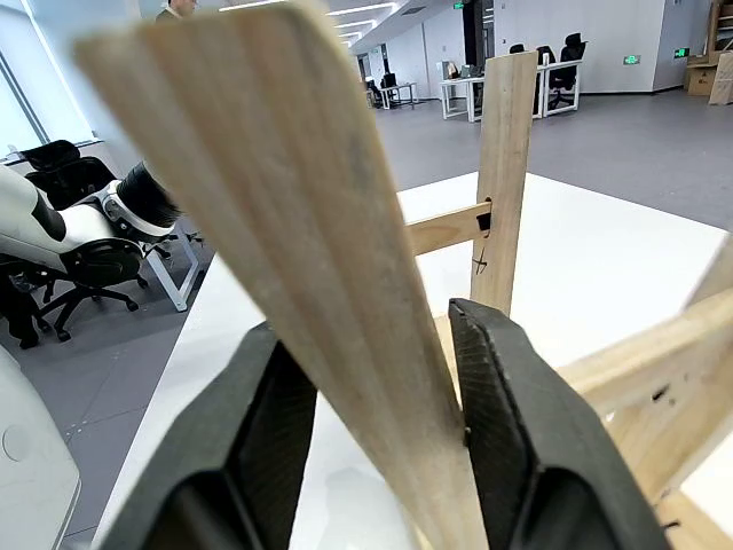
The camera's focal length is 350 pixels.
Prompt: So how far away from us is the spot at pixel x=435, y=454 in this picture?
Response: around 3 in

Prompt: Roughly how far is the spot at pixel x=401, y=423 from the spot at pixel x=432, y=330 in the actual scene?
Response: around 1 in

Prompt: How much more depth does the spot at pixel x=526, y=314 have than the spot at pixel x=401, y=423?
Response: around 11 in

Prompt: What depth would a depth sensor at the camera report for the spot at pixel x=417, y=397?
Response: around 3 in

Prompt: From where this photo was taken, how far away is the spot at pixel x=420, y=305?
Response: around 3 in

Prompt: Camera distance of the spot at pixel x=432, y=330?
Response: around 3 in

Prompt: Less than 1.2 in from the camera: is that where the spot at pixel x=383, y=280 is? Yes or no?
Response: no

